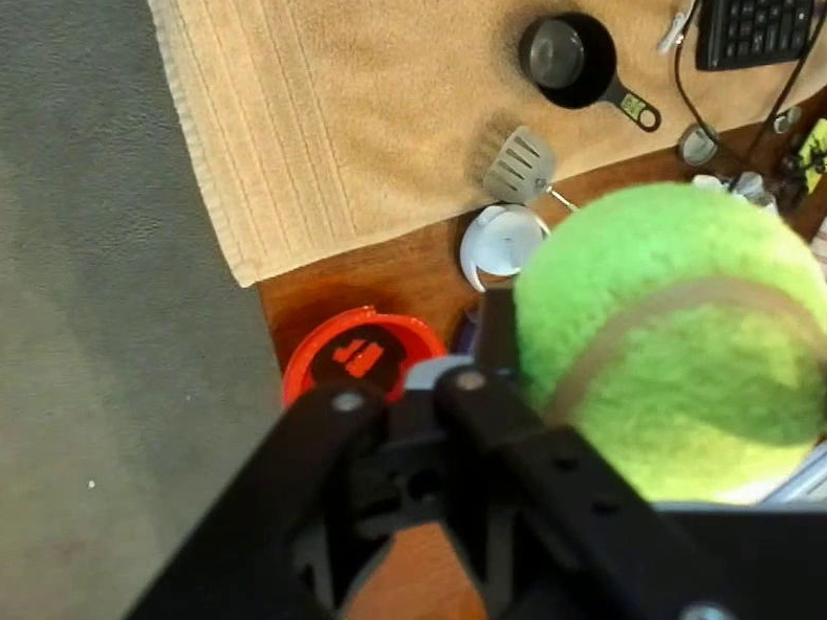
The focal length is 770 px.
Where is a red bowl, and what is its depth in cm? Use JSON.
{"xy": [366, 316], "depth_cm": 67.1}
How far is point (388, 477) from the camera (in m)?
0.11
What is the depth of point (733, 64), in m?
0.76
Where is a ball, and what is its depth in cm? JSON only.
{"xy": [674, 332], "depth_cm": 13.0}
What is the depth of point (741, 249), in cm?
13.8
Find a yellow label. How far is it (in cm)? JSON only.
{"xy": [635, 105], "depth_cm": 71.5}
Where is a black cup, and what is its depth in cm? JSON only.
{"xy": [570, 61], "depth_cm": 70.3}
